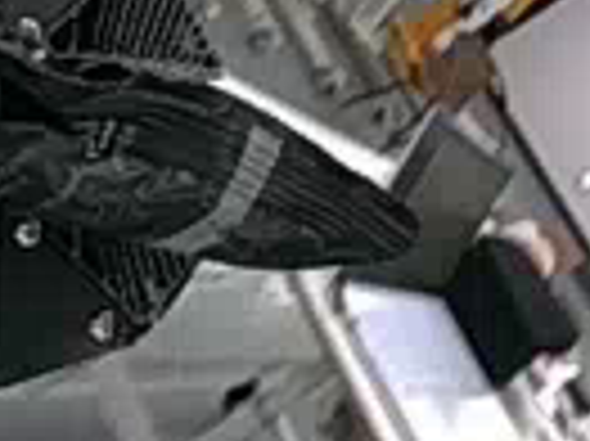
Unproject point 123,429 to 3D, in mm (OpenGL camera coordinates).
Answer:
(-200, -256, -1320)

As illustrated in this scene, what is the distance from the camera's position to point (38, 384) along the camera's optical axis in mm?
1915

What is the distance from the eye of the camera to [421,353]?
1251 mm

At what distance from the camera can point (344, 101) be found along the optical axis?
4734 millimetres

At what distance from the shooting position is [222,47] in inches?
146.25

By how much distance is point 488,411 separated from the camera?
1.355 m

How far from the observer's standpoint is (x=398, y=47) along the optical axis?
648.2cm

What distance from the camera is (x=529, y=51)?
808.7cm

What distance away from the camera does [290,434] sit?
2403 mm

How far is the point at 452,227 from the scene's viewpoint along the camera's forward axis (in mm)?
1354
